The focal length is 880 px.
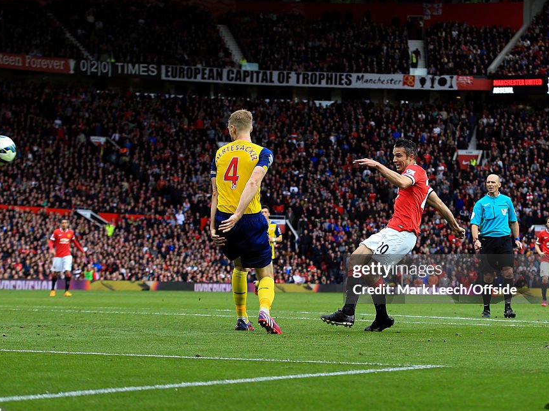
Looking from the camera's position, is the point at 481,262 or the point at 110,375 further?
the point at 481,262

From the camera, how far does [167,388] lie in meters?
5.85

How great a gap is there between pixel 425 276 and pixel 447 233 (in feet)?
50.0

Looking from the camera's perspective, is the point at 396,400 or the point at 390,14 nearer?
the point at 396,400

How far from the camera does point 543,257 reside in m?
22.1

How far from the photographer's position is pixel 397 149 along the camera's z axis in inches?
441

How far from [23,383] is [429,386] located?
2793mm

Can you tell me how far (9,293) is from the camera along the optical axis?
92.5ft

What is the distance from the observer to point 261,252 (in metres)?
10.6

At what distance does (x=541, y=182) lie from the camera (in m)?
41.7

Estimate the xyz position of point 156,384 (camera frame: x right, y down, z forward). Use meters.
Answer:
(-0.81, 1.23, 6.02)

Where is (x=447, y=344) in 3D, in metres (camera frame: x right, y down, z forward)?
(1.83, 1.47, 9.26)

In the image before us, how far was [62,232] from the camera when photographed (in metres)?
26.9

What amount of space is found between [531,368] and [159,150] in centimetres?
3787

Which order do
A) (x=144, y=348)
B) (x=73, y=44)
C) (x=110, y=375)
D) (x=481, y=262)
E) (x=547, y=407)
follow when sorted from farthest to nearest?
(x=73, y=44) → (x=481, y=262) → (x=144, y=348) → (x=110, y=375) → (x=547, y=407)

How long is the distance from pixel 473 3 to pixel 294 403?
51.2 m

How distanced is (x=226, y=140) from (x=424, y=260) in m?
21.5

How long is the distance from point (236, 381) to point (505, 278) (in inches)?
414

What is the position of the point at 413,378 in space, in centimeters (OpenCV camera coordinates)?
(102, 128, 645)

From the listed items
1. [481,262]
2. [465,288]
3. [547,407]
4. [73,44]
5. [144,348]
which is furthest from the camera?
[73,44]

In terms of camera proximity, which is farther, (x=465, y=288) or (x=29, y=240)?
(x=29, y=240)

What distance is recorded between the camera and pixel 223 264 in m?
37.1

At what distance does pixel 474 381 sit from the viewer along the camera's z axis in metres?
6.27
